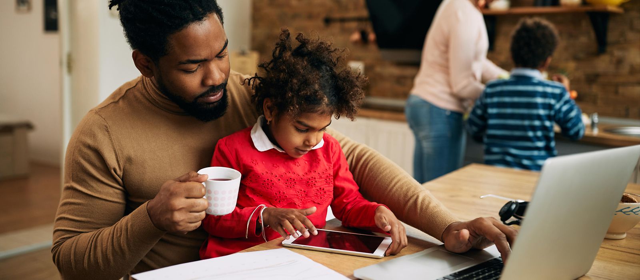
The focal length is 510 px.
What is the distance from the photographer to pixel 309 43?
1.25 m

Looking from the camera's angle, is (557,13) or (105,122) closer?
(105,122)

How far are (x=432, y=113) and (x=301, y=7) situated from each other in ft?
6.35

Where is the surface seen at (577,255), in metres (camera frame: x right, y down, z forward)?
(0.43, 0.19, 0.85)

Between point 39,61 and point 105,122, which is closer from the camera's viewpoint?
point 105,122

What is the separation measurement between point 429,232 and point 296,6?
351cm

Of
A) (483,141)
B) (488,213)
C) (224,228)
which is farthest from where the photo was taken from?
(483,141)

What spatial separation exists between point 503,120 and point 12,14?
197 inches

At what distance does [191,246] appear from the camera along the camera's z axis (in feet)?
4.00

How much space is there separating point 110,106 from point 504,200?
3.58 ft

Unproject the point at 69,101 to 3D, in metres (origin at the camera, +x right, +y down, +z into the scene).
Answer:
(-1.73, -0.27, 3.52)

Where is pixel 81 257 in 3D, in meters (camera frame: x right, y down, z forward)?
(-0.48, 0.24, 1.04)

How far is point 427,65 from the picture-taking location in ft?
9.30

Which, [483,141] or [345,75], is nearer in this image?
[345,75]

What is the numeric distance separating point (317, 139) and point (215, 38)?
1.05 feet

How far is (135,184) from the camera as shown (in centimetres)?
116

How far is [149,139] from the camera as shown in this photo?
1183mm

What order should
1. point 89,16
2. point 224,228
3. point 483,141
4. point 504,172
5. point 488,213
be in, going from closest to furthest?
point 224,228
point 488,213
point 504,172
point 483,141
point 89,16

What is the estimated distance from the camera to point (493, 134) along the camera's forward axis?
247 centimetres

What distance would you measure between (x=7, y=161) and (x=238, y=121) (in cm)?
413

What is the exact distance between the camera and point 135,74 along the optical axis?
3619 millimetres

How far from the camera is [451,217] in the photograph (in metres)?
1.10

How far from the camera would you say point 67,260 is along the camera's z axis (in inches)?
41.5
